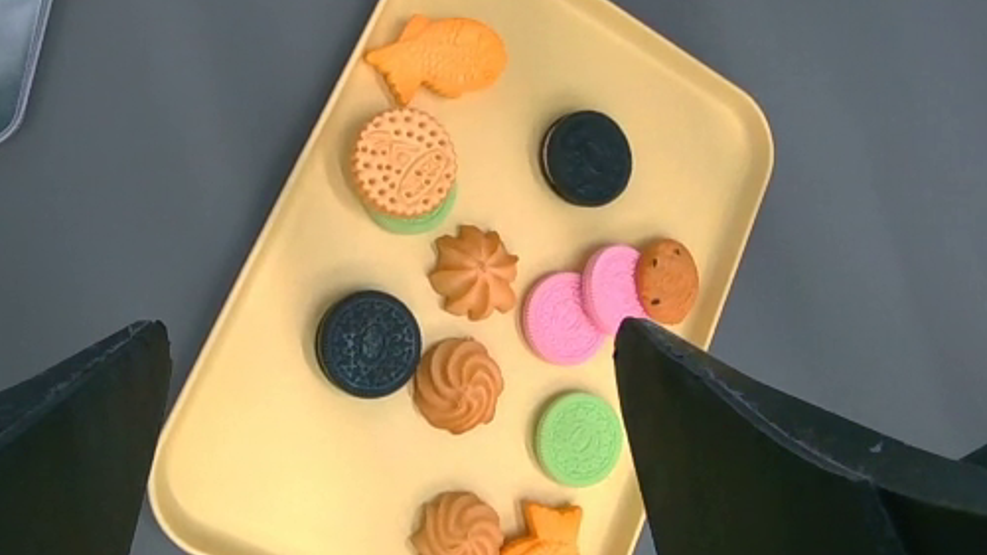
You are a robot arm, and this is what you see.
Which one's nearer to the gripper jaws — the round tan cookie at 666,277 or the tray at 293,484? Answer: tray
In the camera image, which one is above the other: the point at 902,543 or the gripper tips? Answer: the gripper tips
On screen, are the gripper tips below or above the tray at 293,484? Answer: above
